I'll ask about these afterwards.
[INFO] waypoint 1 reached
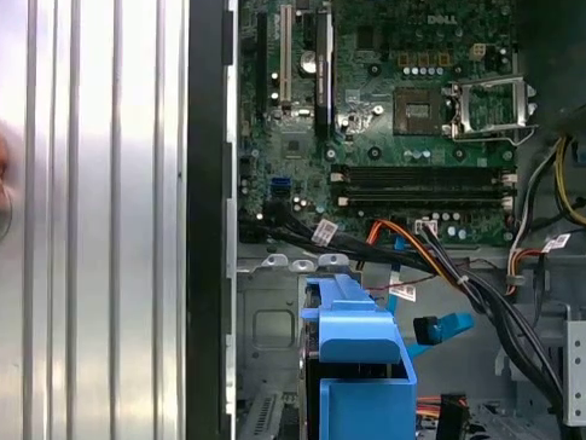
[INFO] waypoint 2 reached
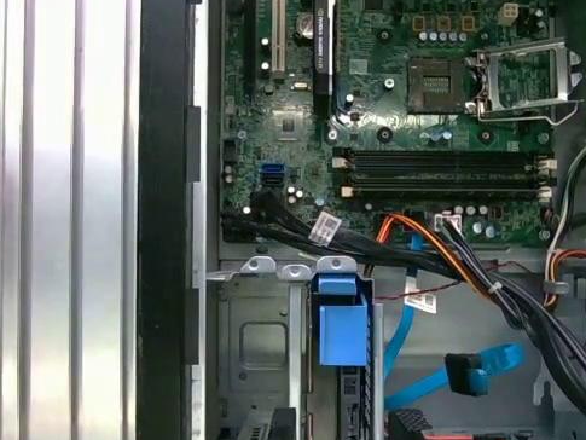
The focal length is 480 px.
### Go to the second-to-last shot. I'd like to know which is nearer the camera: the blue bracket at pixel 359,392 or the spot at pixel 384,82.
The blue bracket at pixel 359,392

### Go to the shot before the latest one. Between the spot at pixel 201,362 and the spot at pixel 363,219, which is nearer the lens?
The spot at pixel 201,362

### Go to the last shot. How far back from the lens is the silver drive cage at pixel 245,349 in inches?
Approx. 14.2 inches

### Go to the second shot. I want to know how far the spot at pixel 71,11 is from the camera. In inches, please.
Approx. 15.5 inches

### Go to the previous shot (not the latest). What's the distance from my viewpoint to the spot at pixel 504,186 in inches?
Approx. 16.0 inches

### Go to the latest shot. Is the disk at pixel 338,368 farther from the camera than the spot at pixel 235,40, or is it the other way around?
The spot at pixel 235,40

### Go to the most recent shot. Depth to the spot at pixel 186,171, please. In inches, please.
Approx. 8.0 inches

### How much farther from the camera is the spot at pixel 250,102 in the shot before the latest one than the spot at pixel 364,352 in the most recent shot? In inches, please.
8.9 inches

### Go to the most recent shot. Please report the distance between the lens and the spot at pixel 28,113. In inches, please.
Approx. 15.3 inches

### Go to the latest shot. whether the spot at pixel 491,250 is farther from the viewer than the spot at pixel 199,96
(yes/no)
Yes

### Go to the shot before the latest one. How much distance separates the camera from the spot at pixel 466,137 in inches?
Approx. 16.6 inches

